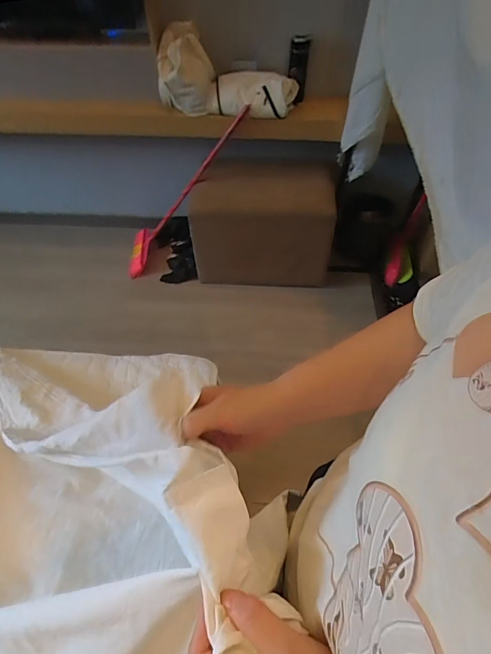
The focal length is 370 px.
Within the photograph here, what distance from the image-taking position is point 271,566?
1.083 feet

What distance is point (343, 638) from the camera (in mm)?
199

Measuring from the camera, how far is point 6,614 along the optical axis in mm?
416

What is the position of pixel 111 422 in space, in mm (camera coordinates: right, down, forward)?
(-128, 92, 357)

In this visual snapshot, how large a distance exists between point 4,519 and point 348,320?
1.469m

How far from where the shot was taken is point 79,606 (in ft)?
1.112

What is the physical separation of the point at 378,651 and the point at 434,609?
3.9 centimetres

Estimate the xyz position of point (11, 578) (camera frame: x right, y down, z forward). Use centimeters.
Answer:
(-39.3, 42.2, 62.5)

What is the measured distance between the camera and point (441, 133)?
101.6cm

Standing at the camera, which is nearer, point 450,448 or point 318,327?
point 450,448

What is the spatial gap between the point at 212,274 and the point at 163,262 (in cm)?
29.3

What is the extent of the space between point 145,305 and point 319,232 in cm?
89.2

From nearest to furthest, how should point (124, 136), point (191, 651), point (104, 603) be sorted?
point (191, 651) → point (104, 603) → point (124, 136)

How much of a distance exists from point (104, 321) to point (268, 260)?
0.838 metres

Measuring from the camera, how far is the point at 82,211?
2084mm

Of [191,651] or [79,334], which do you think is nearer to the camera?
[191,651]

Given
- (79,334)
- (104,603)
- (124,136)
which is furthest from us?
(79,334)

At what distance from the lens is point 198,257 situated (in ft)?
5.624

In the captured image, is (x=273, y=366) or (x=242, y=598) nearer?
(x=242, y=598)

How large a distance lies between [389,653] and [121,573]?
0.634m

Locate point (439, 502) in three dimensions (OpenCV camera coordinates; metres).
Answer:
(0.085, 0.077, 0.162)

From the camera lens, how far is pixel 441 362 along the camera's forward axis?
7.99 inches

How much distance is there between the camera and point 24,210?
200.4 cm
